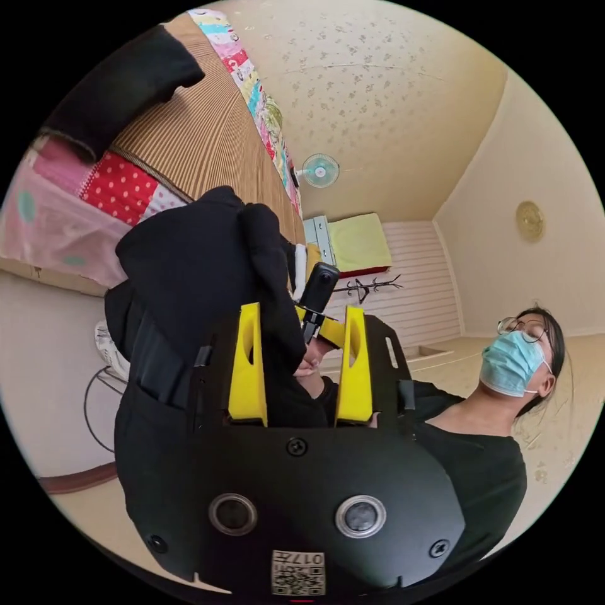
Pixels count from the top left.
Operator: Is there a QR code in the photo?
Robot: Yes, there is a QR code on a label on the black device.
Operator: Is the distance from the camera to point column 462, row 271 greater than the distance to point column 436, row 259?
Robot: No
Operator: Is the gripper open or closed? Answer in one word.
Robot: Open
Operator: Please tell me whether the fan at column 320, row 170 or point column 374, row 246 is farther from the camera. Use a full sentence.
Robot: Of the fan at column 320, row 170 and point column 374, row 246, the one sitting further away is point column 374, row 246.
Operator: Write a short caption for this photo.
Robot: A fisheye view of a room shows a person in a face mask behind a black gripper with yellow jaws.
